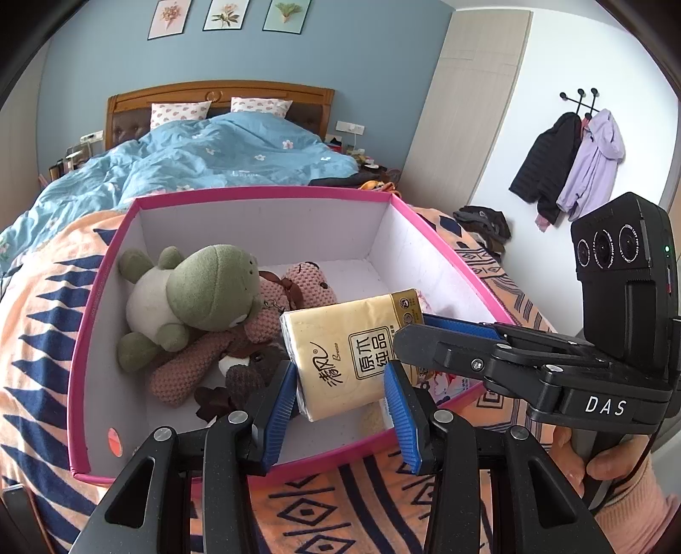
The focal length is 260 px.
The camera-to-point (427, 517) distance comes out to 15 cm.
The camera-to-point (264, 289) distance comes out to 21 cm.
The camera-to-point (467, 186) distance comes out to 162 cm.
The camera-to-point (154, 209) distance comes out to 20 cm.
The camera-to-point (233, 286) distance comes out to 14 cm.
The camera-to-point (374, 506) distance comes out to 16 cm.
